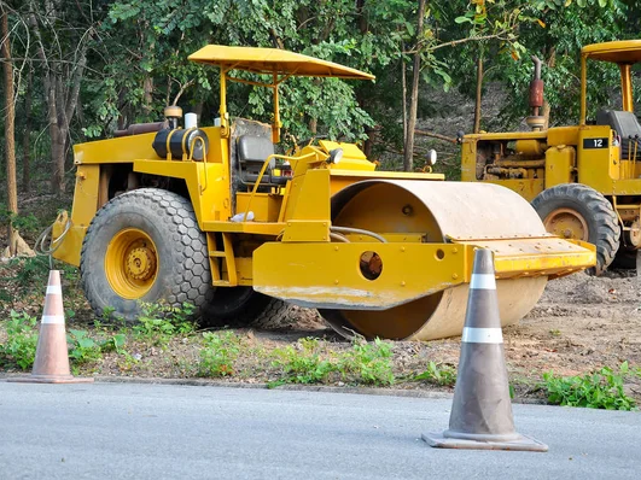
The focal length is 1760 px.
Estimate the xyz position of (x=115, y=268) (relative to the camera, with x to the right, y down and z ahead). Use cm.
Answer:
(-207, 29, 1772)

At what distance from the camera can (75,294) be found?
68.2 ft

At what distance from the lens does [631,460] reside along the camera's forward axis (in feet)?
27.6

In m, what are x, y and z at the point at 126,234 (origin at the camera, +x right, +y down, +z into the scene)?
(-1.94, -0.05, 17.48)

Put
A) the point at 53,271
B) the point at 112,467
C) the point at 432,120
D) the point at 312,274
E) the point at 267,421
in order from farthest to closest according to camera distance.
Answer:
the point at 432,120 → the point at 312,274 → the point at 53,271 → the point at 267,421 → the point at 112,467

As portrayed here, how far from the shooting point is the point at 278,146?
23.4 m

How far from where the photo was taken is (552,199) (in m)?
24.9

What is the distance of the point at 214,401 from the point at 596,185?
50.3 ft

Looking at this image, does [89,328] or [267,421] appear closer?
[267,421]

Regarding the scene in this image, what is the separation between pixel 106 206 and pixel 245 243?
1617 mm

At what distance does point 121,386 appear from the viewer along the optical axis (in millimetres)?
12457

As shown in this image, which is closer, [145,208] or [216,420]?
[216,420]

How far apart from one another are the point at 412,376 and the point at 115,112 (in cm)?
1529

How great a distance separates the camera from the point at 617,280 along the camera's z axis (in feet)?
74.7

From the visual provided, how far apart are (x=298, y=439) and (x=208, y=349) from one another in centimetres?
508

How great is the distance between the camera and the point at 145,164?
17.6 metres

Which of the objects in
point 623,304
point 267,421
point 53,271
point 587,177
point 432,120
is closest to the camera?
point 267,421

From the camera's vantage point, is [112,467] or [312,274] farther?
[312,274]

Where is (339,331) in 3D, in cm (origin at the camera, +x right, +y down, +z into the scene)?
(17, 82, 1587)

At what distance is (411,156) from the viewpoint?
30164mm

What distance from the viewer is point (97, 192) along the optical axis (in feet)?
61.6

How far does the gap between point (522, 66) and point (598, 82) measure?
14.6 ft

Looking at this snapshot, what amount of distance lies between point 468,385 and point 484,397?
0.10 m
